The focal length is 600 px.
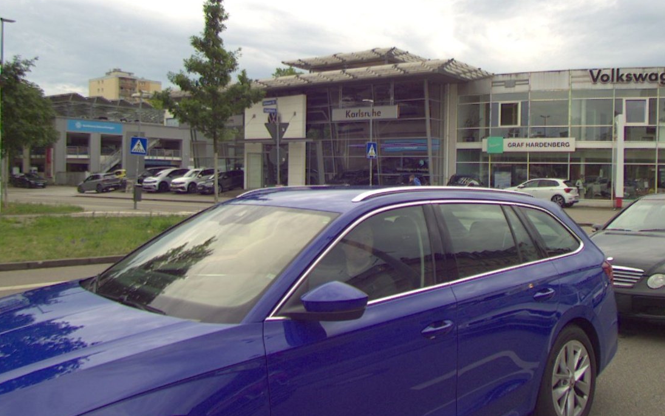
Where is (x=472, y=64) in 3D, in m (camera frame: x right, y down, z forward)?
(7.65, -7.52, 32.65)

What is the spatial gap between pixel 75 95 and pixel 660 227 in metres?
69.7

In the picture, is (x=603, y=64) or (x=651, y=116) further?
(x=651, y=116)

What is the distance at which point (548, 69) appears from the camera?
33.8m

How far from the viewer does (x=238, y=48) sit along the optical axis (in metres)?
16.8

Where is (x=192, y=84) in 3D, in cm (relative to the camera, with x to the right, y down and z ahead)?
(-389, -329, 1657)

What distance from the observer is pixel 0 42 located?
92.6 ft

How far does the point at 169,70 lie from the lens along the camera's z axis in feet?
55.7

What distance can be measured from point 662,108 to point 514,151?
28.9 feet

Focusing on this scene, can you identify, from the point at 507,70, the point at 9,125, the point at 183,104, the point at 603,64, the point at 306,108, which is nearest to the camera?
the point at 183,104

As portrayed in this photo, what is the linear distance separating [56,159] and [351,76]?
4285 centimetres

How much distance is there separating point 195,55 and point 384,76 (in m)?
20.9

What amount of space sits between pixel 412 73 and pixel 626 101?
11.5 metres

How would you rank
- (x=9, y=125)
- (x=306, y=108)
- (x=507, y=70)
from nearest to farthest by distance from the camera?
(x=9, y=125) < (x=507, y=70) < (x=306, y=108)

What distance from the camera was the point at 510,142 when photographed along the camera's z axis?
34690mm

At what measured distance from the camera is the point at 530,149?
34365 mm

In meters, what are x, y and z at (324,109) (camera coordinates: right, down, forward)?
(-0.50, -6.32, 39.84)

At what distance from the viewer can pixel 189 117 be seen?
53.1 ft

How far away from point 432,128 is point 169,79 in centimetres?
2343

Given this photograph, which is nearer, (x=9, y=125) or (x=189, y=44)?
(x=189, y=44)

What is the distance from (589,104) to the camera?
34.7m

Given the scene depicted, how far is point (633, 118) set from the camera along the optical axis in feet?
120

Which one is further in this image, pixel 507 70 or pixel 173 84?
pixel 507 70
